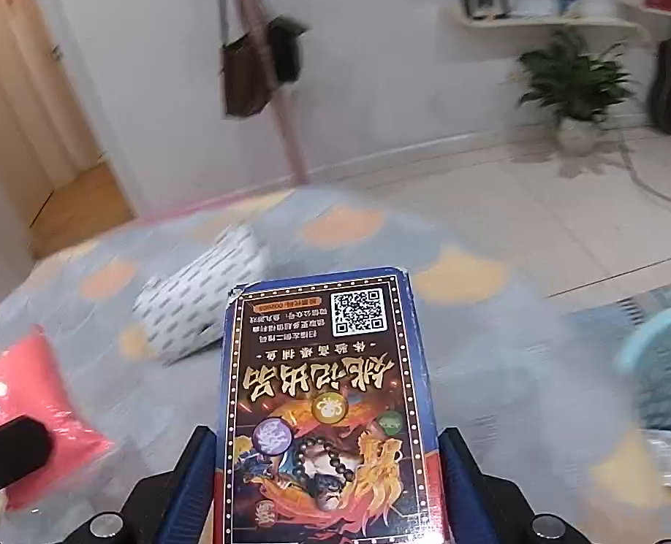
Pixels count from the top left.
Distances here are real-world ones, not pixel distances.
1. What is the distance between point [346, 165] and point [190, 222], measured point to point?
Roughly 5 ft.
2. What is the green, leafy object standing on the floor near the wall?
It is a potted plant.
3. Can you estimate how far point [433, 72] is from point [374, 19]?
Estimated: 1 ft.
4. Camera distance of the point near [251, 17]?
About 4 ft from the camera.
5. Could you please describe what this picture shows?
A gripper holds a decorated card box with Chinese text above a table covered with a patterned cloth, in a room with a potted plant and bags hanging near a white wall.
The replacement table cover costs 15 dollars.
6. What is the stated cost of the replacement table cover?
The replacement table cover costs 15 dollars.
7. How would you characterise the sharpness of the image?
Somewhat soft and blurry.
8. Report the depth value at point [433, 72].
It's roughly 5 ft from the lens.
